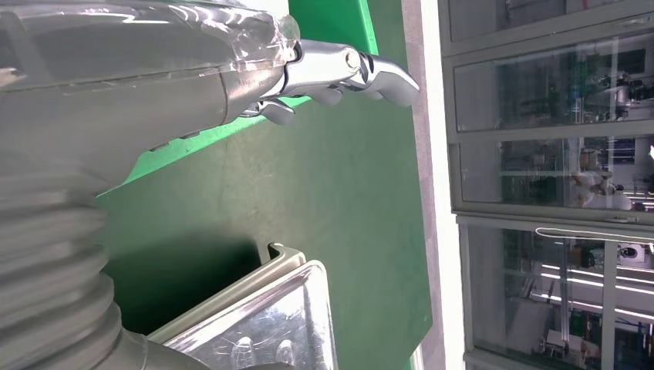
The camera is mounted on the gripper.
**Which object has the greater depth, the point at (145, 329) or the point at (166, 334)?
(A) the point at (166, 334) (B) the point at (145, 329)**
(B)

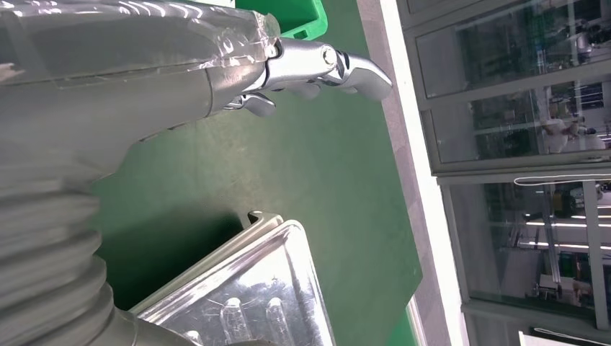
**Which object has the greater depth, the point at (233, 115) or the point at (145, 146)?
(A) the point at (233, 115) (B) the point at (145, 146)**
(A)

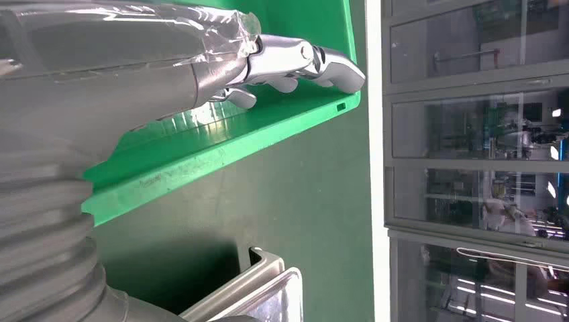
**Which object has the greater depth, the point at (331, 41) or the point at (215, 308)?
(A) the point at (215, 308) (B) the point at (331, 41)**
(B)

